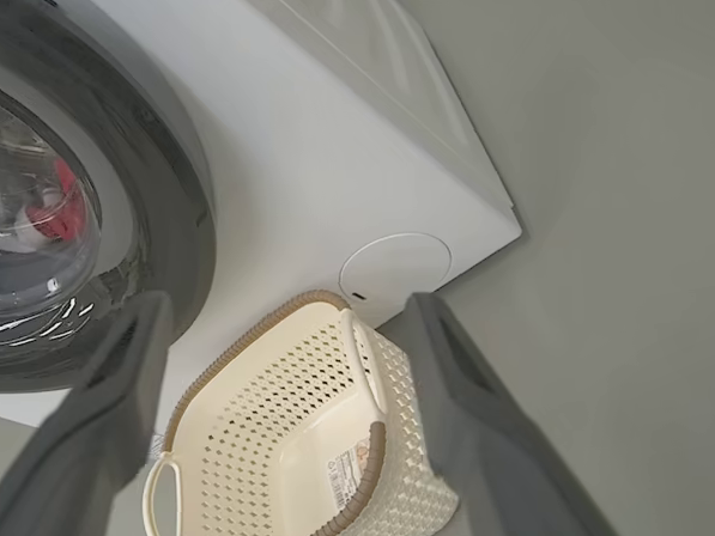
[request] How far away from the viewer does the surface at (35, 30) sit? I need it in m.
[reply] 0.279 metres
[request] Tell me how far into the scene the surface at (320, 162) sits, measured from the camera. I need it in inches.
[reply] 17.3 inches
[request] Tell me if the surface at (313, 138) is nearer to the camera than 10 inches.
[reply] no
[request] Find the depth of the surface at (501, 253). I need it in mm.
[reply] 585 millimetres
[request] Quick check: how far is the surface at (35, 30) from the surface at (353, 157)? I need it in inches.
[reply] 9.3 inches
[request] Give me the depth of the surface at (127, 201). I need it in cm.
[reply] 38.5 centimetres
